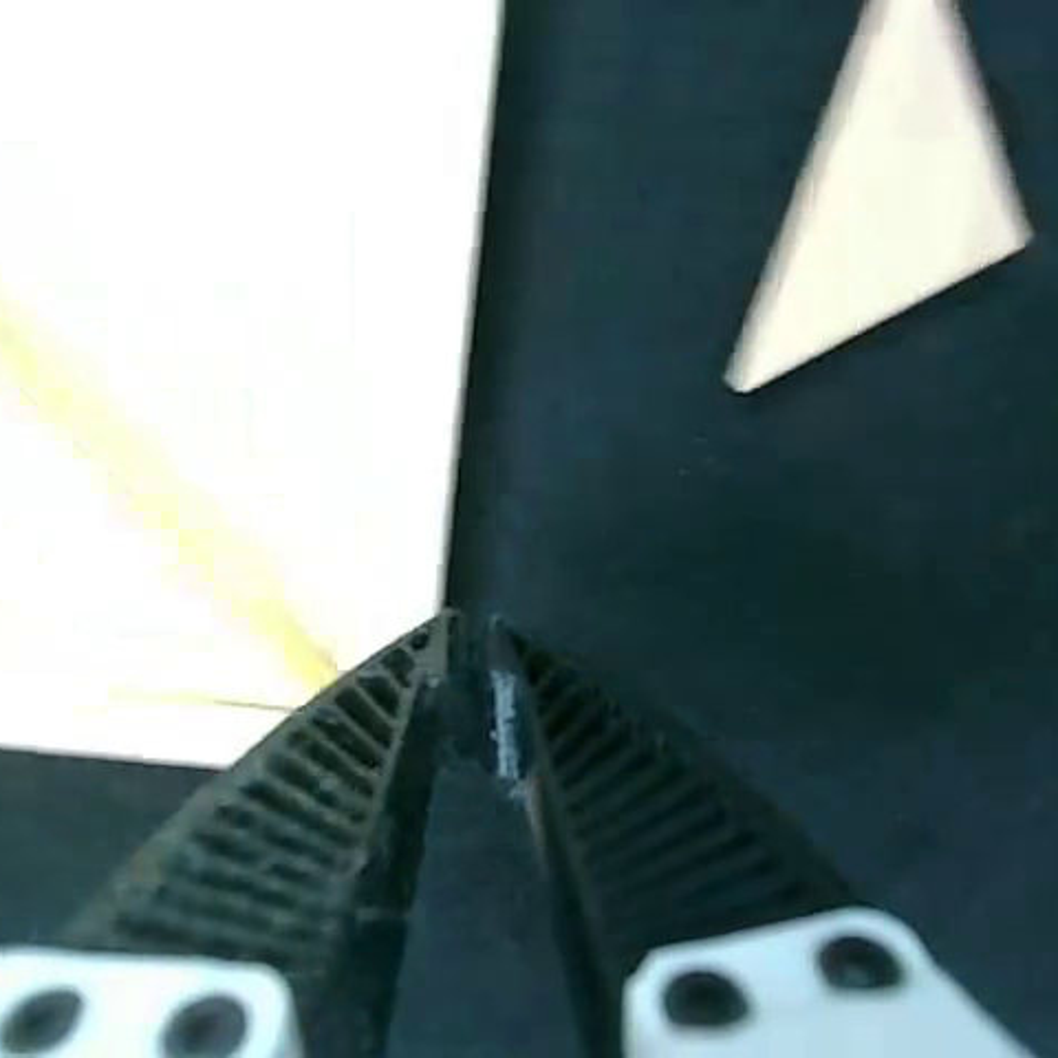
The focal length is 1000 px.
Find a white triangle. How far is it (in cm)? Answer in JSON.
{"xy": [907, 208], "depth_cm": 11.3}
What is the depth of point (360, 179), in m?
0.12
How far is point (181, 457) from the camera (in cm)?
13.2
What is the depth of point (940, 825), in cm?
15.5
